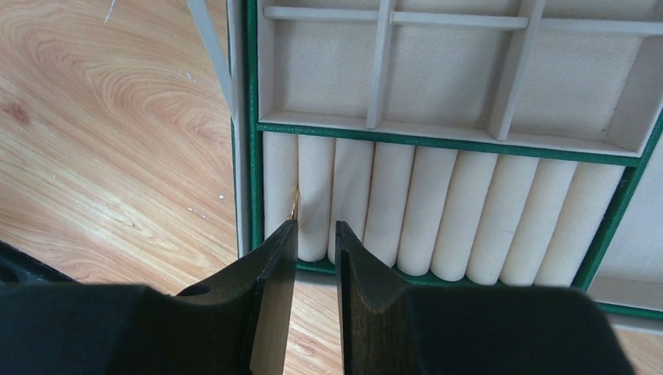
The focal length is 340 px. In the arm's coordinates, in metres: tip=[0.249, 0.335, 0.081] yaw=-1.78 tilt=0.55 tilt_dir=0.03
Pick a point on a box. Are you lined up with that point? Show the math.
Box: at (500, 91)
Spot straight below the gripper: (317, 224)
Offset right in the picture ≈ 0.071 m
Offset up in the picture ≈ 0.060 m
Picture right, in the arm's axes = (cos(yaw), sin(yaw)) = (cos(-1.78), sin(-1.78)) = (-0.208, -0.978)
Picture up, in the arm's axes = (-sin(yaw), cos(yaw)) = (0.978, -0.208)
Move = offset right * picture right + offset up * picture up = 0.071 * (-0.208, -0.978) + 0.060 * (0.978, -0.208) = (0.044, -0.082) m
Target = tip + move = (0.249, 0.335) + (0.044, -0.082) = (0.293, 0.253) m
Length of the move = sqrt(0.044^2 + (-0.082)^2) = 0.093 m
Lined up (within 0.02 m)? 0.093 >= 0.02, so no
